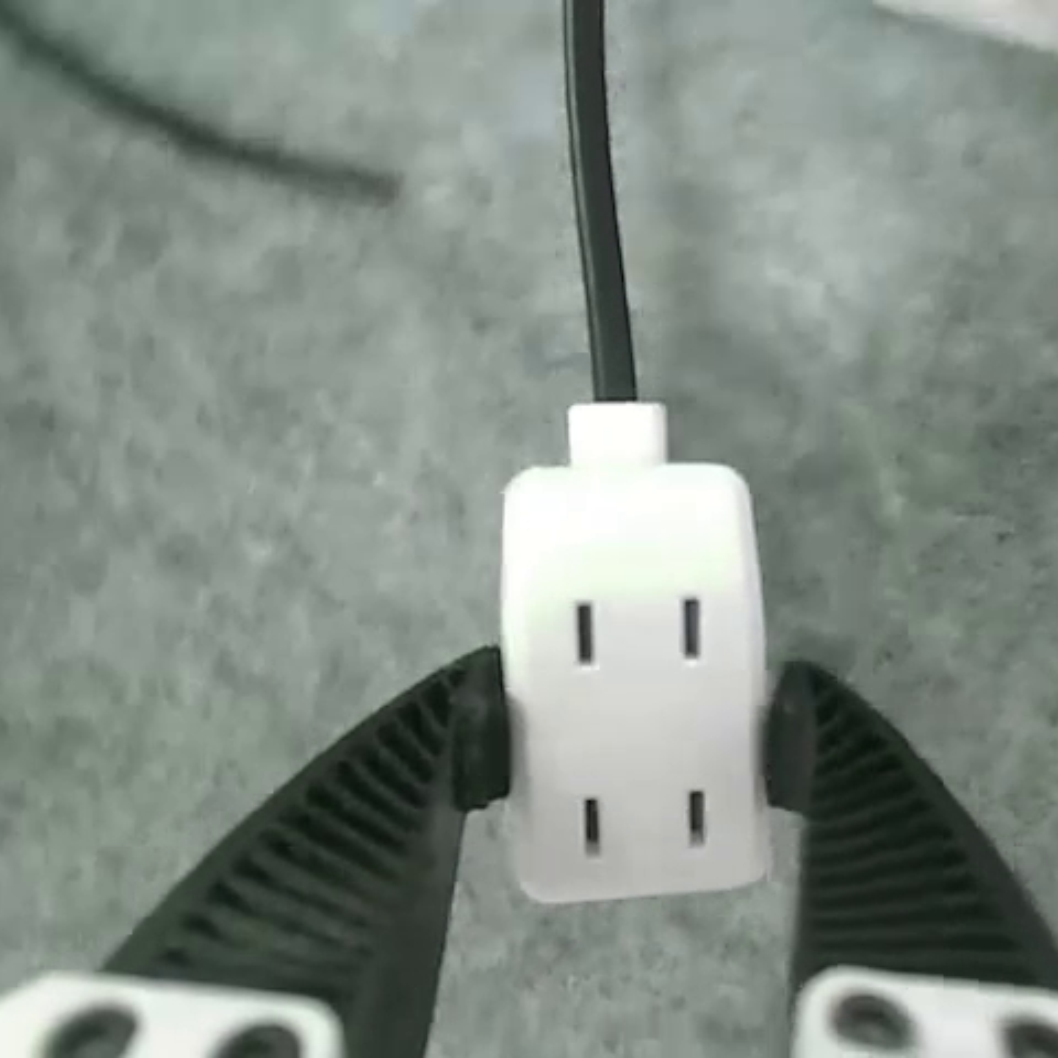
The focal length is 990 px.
Whats the length of the four-slot socket block
(Unit: centimeters)
Answer: About 6.0 cm
The four-slot socket block: how wide (centimeters)?
Answer: About 3.2 cm
